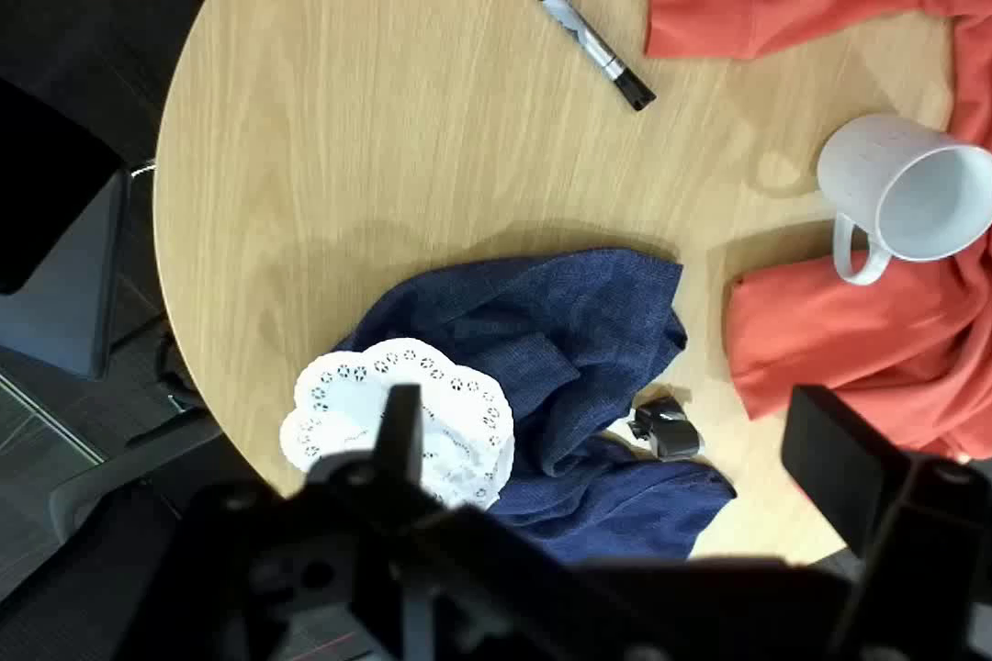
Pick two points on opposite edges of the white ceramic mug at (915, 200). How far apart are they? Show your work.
Actual size ≈ 11.4 cm
Edges: (899, 117), (927, 260)
Size in pixels = √((927 - 899)² + (260 - 117)²) = 146 px
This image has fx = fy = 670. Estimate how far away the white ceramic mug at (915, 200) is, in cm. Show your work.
Distance = focal length × actual size / size in pixels = 670 × 11.4 / 146 = 52.3 cm
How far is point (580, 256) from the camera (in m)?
0.633
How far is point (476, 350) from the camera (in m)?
0.662
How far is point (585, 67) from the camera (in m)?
0.562
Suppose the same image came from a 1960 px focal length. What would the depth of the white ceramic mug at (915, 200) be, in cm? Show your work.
Distance = focal length × actual size / size in pixels = 1960 × 11.4 / 146 = 153.0 cm
